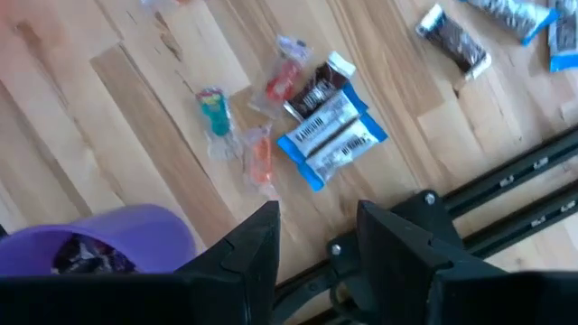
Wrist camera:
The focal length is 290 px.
Which horizontal direction in the frame leads the purple basket seen at <109, 239> to the black frame rail seen at <506, 181>? Answer in JSON.
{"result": "right"}
On screen, must the purple basket seen at <109, 239> move down or up to reach the black frame rail seen at <506, 181>? Answer in JSON.
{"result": "up"}
Moving 7.7 centimetres along the pointing direction, do the gripper's fingertips undershoot the black frame rail seen at <506, 181>? Answer in JSON.
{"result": true}
